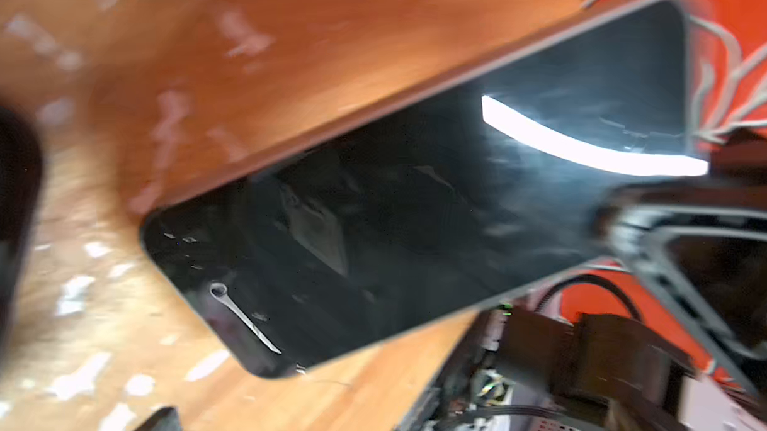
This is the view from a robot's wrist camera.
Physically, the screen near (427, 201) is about 14.8 centimeters in length.
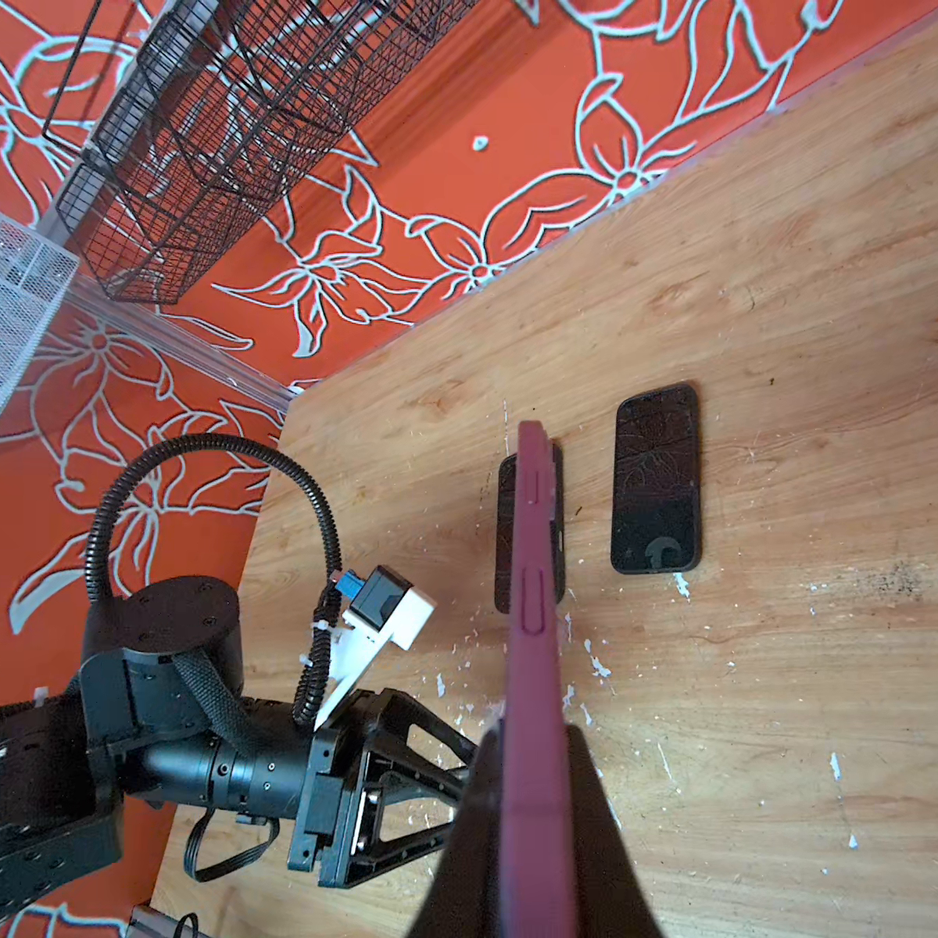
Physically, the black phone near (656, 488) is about 15.0 centimeters in length.
